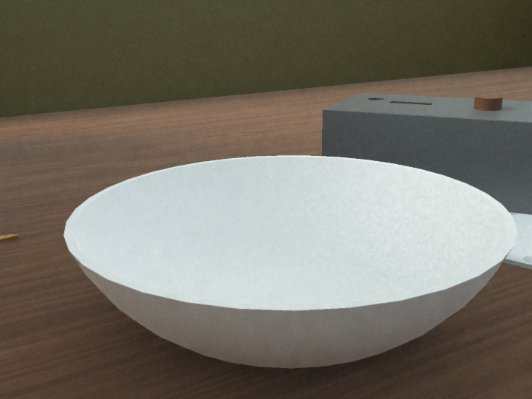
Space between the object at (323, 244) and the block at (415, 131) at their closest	7.7 cm
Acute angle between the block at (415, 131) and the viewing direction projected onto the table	63°
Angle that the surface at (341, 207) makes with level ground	49°
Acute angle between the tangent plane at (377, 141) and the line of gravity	0°
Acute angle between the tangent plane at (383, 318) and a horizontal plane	66°
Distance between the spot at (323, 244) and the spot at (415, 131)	11.6 cm
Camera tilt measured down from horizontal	18°
